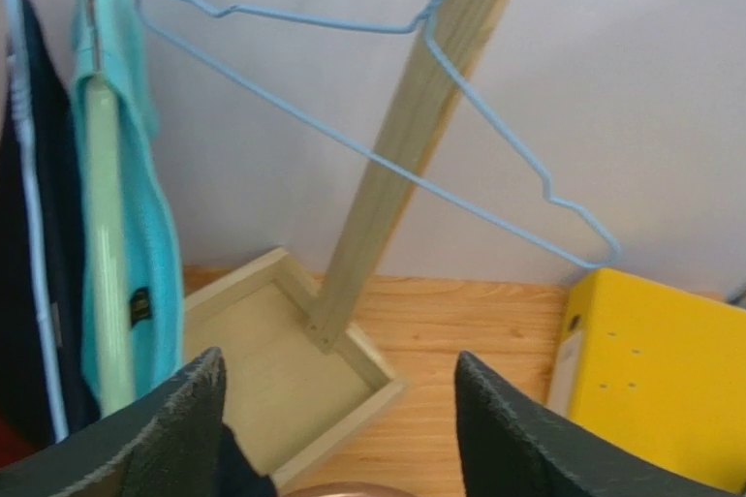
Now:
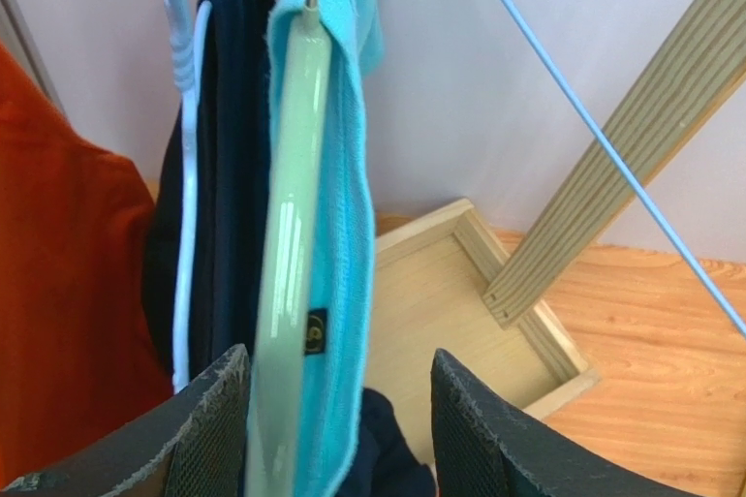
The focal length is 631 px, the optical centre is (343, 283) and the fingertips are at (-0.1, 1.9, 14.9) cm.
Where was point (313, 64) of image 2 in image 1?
[105, 112]
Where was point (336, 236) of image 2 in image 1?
[145, 231]
